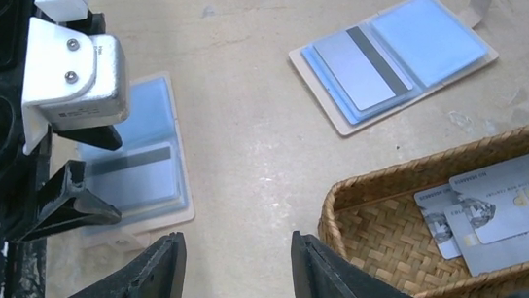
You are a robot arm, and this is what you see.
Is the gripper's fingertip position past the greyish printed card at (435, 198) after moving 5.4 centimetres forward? no
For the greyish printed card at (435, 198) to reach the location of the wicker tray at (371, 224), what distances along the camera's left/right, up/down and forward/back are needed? left by 4.8 centimetres; down by 2.1 centimetres; forward by 0.3 centimetres
